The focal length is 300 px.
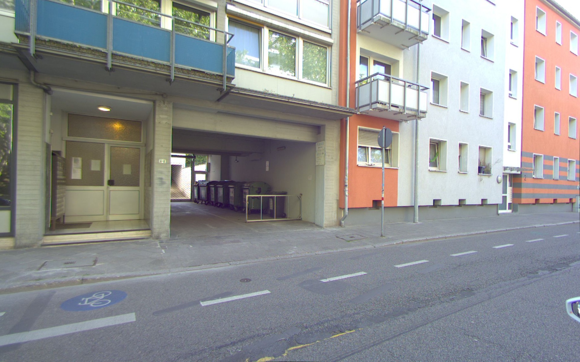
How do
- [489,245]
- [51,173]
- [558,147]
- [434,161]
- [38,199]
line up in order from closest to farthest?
[38,199] → [51,173] → [489,245] → [434,161] → [558,147]

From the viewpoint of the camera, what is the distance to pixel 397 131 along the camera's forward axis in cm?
1163

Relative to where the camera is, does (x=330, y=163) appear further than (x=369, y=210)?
No

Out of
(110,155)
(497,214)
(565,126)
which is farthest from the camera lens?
(565,126)

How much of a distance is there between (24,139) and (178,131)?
261 inches

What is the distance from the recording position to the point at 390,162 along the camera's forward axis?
1182 cm

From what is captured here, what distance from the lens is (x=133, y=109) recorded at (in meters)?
8.51

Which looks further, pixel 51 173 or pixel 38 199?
pixel 51 173

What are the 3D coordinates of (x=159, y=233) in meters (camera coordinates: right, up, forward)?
(-3.32, -1.20, 7.46)

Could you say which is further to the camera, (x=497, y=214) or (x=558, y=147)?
(x=558, y=147)

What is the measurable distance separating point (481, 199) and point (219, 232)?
13466mm

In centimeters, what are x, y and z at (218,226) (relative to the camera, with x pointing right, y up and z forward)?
(-222, -126, 894)

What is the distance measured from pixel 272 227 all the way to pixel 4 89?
6.93 metres

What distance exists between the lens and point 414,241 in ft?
27.2

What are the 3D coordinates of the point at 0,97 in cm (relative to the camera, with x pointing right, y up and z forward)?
(-589, 166, 599)

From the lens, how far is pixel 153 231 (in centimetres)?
738

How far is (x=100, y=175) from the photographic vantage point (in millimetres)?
8900

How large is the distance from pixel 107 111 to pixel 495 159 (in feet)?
56.7

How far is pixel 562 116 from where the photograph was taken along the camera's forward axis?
1974cm

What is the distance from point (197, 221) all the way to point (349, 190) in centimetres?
532

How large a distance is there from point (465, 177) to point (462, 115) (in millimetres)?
2811

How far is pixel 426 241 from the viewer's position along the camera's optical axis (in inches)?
328

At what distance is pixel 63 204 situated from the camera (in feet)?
27.8
